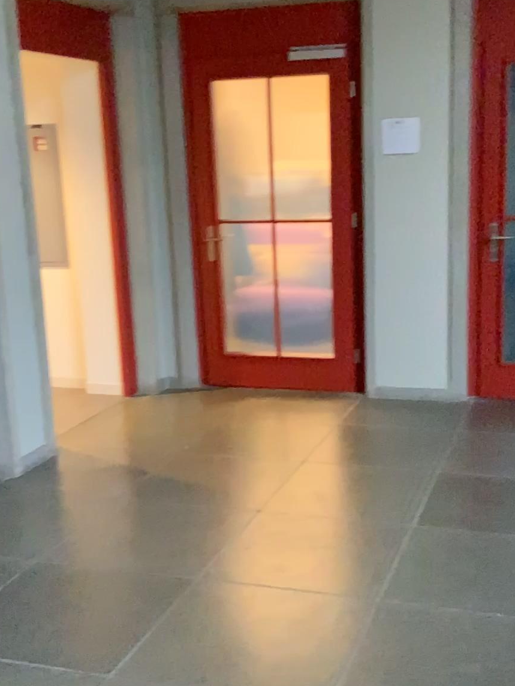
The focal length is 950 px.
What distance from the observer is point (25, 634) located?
10.4 ft

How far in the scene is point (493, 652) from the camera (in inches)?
115

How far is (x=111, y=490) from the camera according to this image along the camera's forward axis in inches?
175

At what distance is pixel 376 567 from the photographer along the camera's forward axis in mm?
3553

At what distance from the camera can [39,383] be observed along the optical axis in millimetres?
4919

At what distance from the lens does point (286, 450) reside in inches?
193

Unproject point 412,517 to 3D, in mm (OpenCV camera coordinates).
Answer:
(655, 740, 3995)

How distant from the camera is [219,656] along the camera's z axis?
9.79 feet

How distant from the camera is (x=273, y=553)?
12.2ft

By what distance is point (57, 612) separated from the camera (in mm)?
3325
